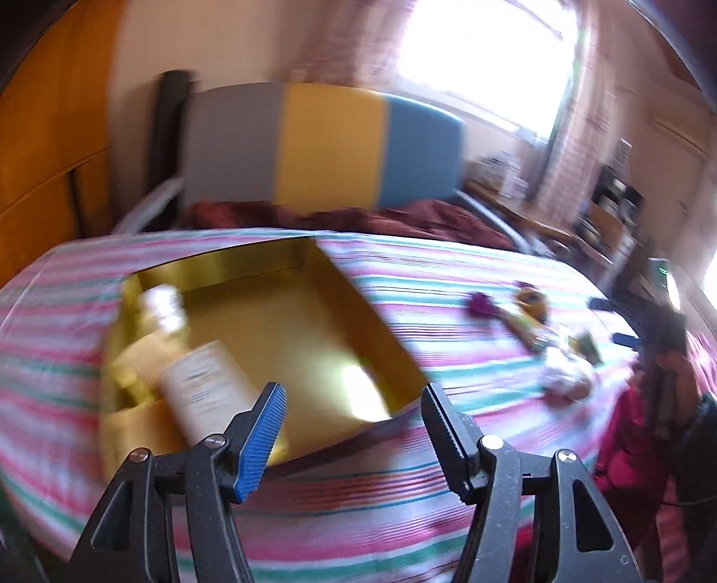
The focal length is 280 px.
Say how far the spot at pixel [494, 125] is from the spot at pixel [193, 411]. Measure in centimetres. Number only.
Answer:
176.7
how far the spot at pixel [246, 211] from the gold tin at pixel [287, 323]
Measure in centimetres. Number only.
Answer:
38.3
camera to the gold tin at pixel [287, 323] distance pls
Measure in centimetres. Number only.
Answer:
31.6
